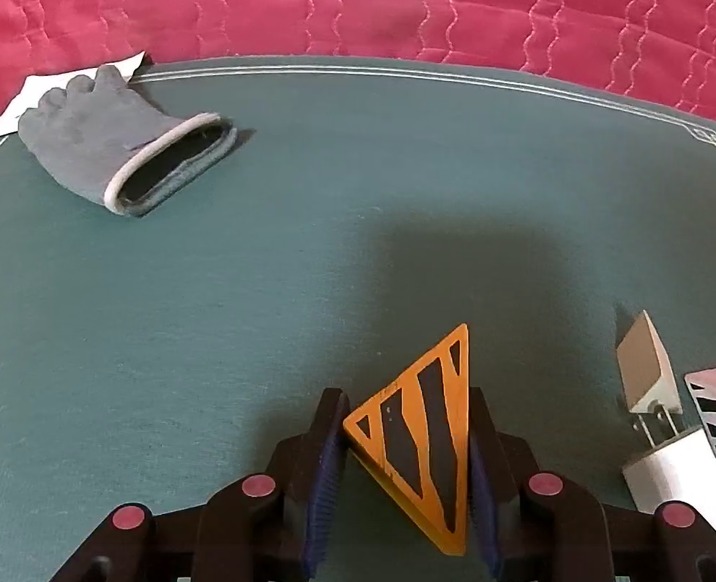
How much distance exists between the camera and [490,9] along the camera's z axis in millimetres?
318

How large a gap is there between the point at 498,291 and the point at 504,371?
1.53 inches

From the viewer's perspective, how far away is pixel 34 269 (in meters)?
0.18

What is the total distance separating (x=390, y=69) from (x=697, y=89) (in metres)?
0.34

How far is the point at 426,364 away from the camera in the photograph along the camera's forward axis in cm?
10.6

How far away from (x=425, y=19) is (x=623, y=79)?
0.684 feet

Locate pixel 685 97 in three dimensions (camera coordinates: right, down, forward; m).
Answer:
(0.349, -0.211, 0.354)

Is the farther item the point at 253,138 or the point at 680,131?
the point at 680,131

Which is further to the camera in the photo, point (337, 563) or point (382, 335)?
point (382, 335)

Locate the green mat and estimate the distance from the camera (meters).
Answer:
[187,319], 0.163 meters

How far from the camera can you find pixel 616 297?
0.18 m

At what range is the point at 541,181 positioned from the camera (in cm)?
23.5

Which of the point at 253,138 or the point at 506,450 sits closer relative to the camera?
the point at 506,450

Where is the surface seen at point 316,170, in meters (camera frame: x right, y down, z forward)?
(-0.023, -0.064, 0.230)

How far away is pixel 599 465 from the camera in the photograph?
12.7 cm

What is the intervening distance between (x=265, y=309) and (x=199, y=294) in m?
0.03

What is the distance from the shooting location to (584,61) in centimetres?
34.3

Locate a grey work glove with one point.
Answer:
(129, 149)

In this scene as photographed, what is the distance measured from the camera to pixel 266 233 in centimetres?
19.7
